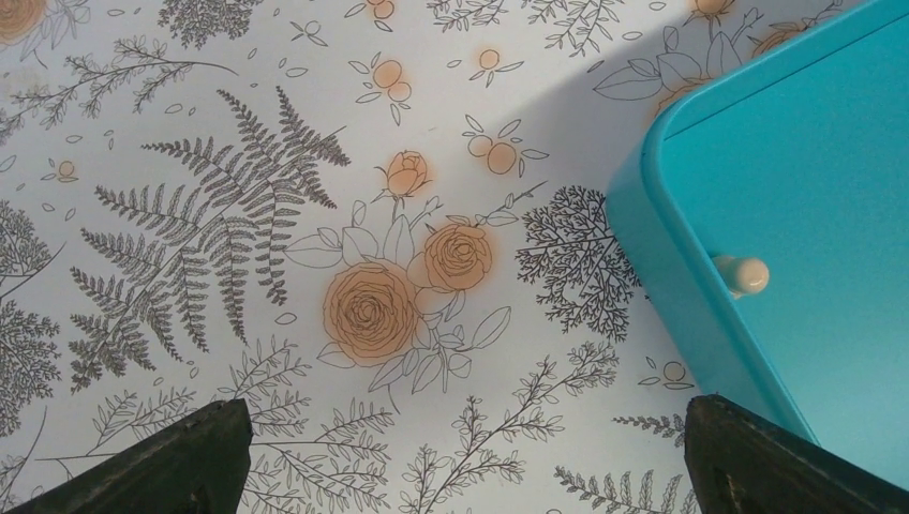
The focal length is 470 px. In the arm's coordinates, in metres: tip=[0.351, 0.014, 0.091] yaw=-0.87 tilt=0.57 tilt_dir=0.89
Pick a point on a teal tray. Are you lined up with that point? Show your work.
Teal tray: at (765, 176)
Spot straight below the gripper: (493, 373)
Gap right in the image ≈ 0.102 m
Gap up in the image ≈ 0.071 m
Image right, in the arm's axes = (cos(yaw), sin(yaw)) = (cos(-0.87), sin(-0.87)) = (0.645, -0.764)
Image up, in the arm's axes = (-sin(yaw), cos(yaw)) = (0.764, 0.645)
Move = gap right × image right + gap up × image up = 0.102 × (0.645, -0.764) + 0.071 × (0.764, 0.645) = (0.120, -0.032) m
New position = tip + move = (0.351, 0.014) + (0.120, -0.032) = (0.471, -0.018) m
Distance to move = √(0.120² + (-0.032)²) = 0.124 m
Lined up (within 0.02 m)? 0.124 ≥ 0.02, so no
